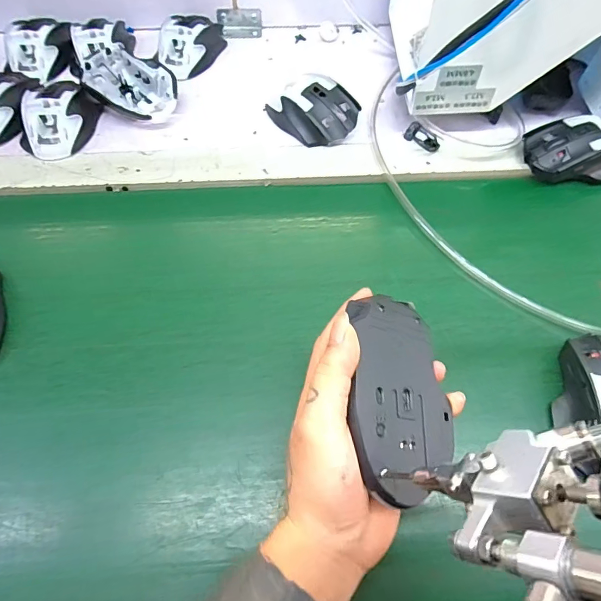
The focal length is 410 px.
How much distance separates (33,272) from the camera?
1.255 ft

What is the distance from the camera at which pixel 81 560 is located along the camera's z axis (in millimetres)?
269

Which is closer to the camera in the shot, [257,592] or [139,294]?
[257,592]

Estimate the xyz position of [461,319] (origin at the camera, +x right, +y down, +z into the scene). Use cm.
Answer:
(14.1, 1.7, 36.3)

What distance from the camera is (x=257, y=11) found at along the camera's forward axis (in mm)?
561

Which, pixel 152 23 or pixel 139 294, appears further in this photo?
pixel 152 23

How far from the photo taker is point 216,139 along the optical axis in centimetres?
46.3

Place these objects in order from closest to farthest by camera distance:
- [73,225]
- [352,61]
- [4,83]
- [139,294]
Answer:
1. [139,294]
2. [73,225]
3. [4,83]
4. [352,61]

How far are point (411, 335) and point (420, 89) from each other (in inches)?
11.70

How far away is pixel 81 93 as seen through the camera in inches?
18.42

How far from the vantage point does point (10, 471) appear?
296mm

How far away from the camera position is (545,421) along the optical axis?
0.317m

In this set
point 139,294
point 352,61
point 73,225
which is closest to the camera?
point 139,294

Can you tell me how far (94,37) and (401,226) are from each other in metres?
0.442

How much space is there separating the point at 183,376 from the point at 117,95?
0.344 m

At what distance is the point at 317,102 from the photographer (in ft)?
1.452

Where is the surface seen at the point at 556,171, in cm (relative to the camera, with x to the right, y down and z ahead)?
(25.7, -13.0, 41.6)

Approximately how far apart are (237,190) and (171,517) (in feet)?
0.983

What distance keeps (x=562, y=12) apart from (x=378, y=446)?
1.355 ft

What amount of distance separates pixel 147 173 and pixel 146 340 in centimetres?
19.2

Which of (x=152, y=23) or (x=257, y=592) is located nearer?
(x=257, y=592)

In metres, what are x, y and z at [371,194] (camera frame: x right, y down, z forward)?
(0.073, -0.109, 0.424)

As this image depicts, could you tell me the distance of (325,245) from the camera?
38.9cm
